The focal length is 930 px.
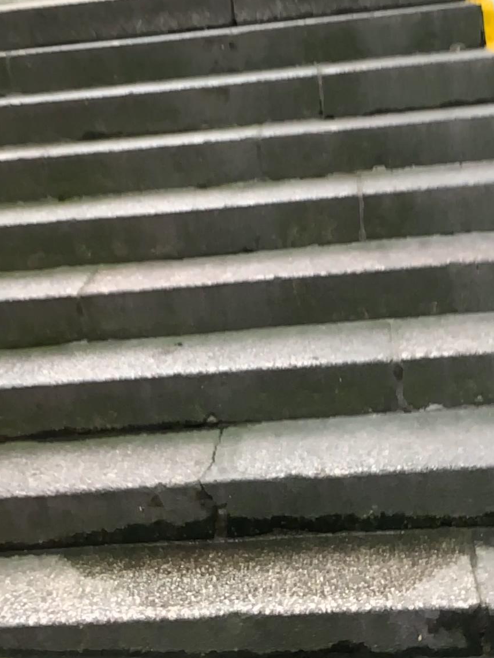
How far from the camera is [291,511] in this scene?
227 cm

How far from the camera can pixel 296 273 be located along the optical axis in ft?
9.06

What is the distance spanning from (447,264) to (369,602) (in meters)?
1.09

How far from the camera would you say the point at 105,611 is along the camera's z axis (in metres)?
2.09

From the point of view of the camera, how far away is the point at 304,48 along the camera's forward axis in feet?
12.0

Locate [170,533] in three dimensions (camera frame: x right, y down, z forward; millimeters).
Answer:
(-188, 503, 2300)

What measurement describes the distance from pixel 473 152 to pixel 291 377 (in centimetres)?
109

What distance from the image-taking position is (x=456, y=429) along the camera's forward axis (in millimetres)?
2341

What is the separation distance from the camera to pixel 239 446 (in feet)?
7.79

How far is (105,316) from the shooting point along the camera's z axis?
9.14ft

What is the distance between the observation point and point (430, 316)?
8.61 feet

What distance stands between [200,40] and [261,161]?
0.84 meters

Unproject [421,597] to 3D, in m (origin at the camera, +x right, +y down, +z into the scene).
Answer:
(0.38, 0.58, 2.00)

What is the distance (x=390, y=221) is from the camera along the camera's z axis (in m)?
2.89

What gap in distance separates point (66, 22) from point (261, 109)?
104 cm

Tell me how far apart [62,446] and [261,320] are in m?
0.67

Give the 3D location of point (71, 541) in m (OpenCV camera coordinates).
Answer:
(-0.44, 0.53, 2.33)
